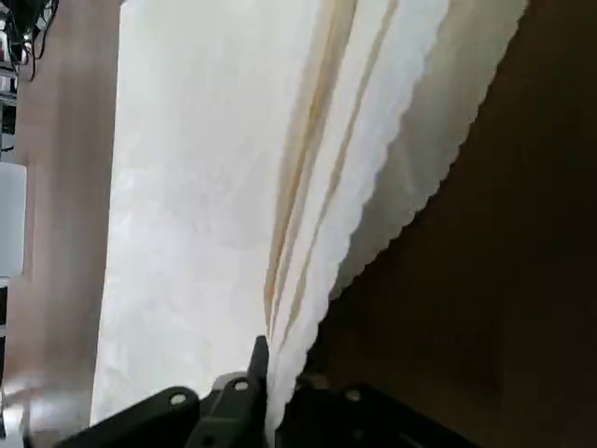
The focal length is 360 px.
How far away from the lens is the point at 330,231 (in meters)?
0.122

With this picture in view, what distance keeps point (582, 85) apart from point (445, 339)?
0.090 meters

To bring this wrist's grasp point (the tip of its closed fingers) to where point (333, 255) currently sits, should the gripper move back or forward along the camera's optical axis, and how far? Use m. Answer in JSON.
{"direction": "back", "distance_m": 0.030}

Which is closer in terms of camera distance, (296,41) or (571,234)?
(571,234)

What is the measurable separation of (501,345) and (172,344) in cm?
20.1

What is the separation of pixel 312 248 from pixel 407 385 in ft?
0.220

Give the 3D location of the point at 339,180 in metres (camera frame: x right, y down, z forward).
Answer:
(0.013, -0.015, 0.119)

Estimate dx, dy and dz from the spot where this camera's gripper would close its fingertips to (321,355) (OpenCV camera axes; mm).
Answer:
(19, 6, 13)

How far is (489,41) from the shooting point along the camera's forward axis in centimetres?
10.8

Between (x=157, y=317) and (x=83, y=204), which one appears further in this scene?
(x=83, y=204)

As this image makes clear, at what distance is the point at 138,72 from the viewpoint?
290 mm

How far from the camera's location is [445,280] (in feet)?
0.427

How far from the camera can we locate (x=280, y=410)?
10.9 centimetres

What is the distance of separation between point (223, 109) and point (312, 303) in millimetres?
136

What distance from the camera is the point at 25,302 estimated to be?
2.993 feet

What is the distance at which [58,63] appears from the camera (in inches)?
27.22

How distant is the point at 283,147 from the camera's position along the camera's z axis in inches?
6.59

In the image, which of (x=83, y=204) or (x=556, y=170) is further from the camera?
(x=83, y=204)

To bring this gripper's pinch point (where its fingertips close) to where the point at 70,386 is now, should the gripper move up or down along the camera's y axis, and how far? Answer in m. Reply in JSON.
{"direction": "down", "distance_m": 0.187}

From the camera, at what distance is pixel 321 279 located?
0.125 metres

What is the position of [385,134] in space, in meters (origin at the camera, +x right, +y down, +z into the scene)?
(0.027, -0.028, 0.113)

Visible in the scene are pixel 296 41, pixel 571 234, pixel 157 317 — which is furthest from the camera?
pixel 157 317

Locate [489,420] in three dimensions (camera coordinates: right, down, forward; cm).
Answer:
(6.2, 6.4, 11.7)

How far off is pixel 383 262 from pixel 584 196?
0.069 m

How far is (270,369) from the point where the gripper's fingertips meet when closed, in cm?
3.2

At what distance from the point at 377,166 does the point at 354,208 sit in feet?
0.051

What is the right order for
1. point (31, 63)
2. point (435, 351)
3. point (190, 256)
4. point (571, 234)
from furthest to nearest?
1. point (31, 63)
2. point (190, 256)
3. point (435, 351)
4. point (571, 234)
